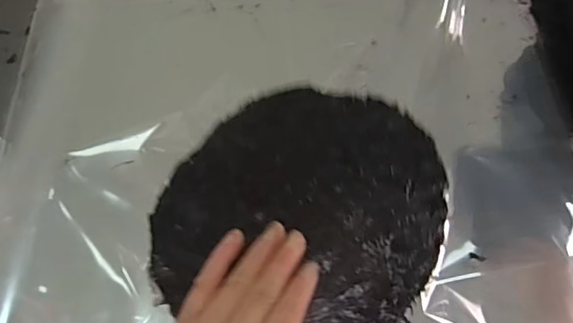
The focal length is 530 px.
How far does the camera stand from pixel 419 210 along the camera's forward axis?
326 millimetres

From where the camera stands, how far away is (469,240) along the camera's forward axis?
0.482m

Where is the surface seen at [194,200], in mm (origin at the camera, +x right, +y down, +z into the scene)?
(-65, 27, 381)

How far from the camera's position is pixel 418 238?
1.042 feet

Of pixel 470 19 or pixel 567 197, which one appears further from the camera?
pixel 470 19

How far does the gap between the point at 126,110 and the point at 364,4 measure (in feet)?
0.900

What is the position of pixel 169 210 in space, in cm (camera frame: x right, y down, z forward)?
(-8.3, 3.4, 38.2)

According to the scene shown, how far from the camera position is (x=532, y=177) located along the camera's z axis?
1.614ft

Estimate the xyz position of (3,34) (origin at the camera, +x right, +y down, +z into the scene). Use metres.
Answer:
(-0.305, -0.139, 0.566)

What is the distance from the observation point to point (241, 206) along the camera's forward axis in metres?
0.355

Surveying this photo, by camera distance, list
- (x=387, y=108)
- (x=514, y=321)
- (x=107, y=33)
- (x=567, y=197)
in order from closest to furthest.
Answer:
(x=387, y=108)
(x=514, y=321)
(x=567, y=197)
(x=107, y=33)

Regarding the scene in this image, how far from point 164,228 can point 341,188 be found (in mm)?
127

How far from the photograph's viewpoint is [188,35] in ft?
1.831

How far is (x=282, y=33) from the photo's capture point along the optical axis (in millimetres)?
566

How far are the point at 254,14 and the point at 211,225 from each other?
30.0cm

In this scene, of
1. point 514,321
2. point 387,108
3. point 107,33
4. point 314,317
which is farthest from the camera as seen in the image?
point 107,33

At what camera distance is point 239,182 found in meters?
0.365

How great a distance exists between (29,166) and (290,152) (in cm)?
24.8

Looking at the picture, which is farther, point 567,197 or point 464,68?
point 464,68

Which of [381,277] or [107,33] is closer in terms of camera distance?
[381,277]

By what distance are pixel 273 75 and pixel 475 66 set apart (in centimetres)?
21.7

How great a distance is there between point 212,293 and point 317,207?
0.277 feet

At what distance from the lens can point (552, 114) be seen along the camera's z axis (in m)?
0.544
